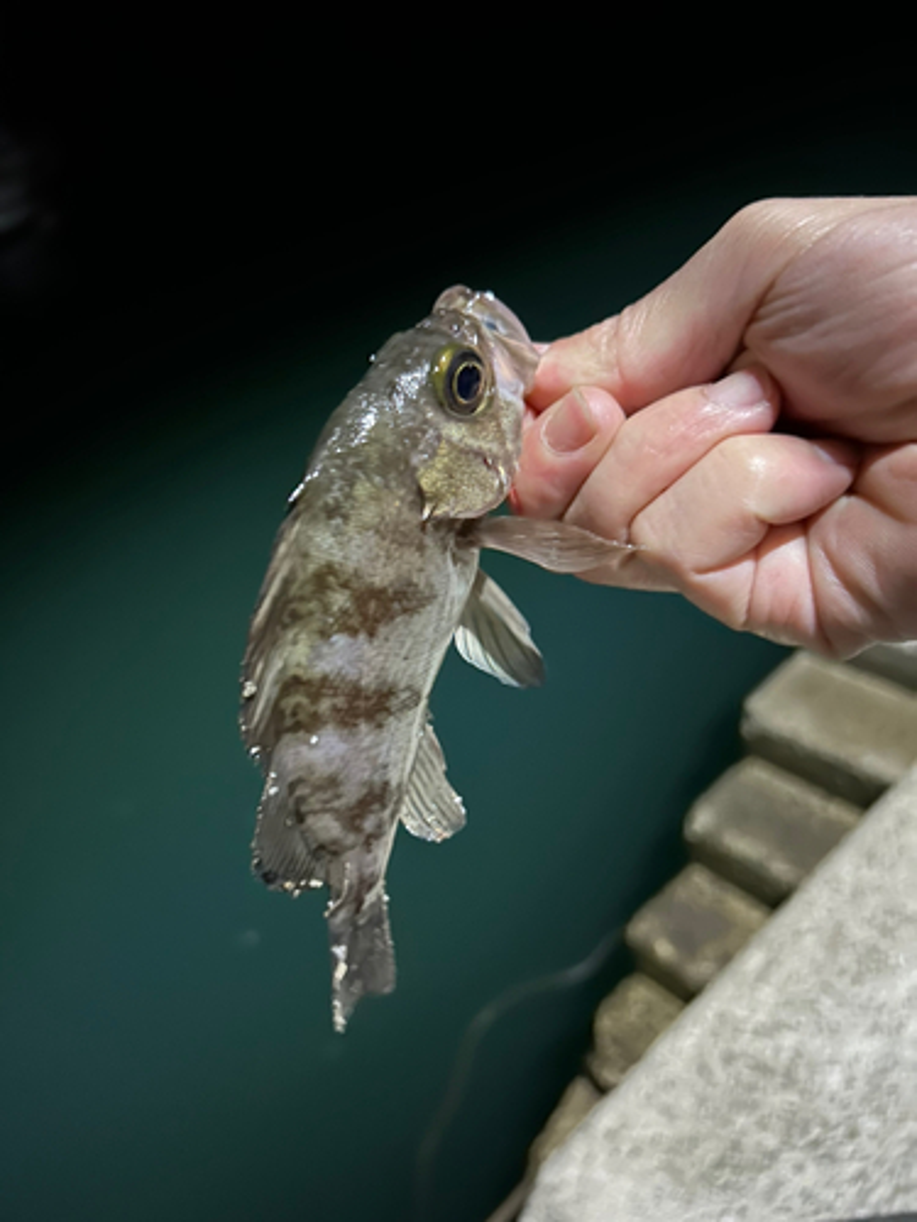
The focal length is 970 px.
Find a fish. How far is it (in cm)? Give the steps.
Location: (387, 617)
Endpoints: (336, 1027), (468, 294)
Size in the image = √((468 - 336)² + (1027 - 294)²) = 745 px
Physical size ≈ 15.0 cm
Depth = focal length × physical size / size in the image = 970 × 15.0 / 745 = 19.5 cm
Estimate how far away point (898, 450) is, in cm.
22.3
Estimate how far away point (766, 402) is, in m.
0.228
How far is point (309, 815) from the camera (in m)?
0.195
